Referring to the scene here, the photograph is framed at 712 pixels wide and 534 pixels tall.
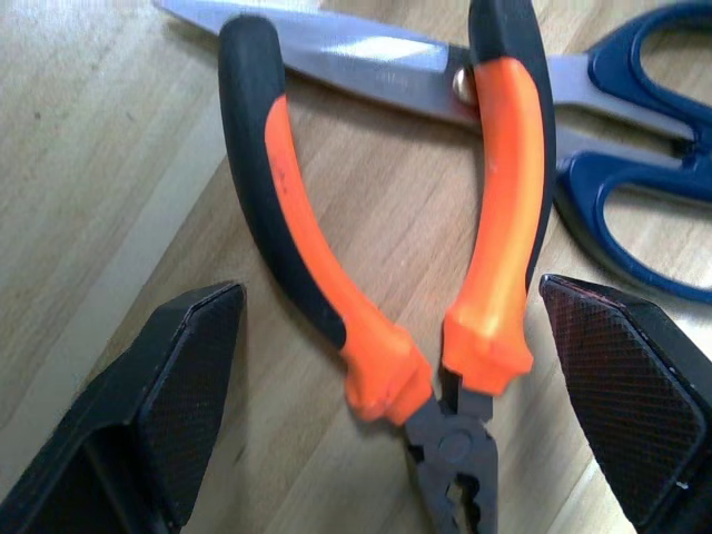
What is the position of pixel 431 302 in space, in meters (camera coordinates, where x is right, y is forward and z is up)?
(0.022, 0.114, -0.009)

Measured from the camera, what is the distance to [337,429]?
110 mm

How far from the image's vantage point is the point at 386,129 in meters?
0.11

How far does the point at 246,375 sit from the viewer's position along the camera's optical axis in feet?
0.35

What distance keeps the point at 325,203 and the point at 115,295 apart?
0.05 m

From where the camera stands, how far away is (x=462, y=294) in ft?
0.35

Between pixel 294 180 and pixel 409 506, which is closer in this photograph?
pixel 294 180

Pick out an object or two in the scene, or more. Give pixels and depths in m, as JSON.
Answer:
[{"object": "pliers", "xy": [450, 334], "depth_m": 0.107}]

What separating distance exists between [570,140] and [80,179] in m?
0.12

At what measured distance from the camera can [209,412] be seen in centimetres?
8.0

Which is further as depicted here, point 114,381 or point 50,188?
point 50,188

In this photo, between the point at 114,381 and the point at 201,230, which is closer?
the point at 114,381

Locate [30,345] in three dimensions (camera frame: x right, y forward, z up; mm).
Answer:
(-72, 97, -18)

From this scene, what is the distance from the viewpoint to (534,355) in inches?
4.74

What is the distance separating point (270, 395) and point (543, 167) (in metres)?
0.08

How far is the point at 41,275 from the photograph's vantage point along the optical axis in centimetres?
9.7

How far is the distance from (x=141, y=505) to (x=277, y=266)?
0.05 metres

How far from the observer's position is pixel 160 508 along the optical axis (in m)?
0.07
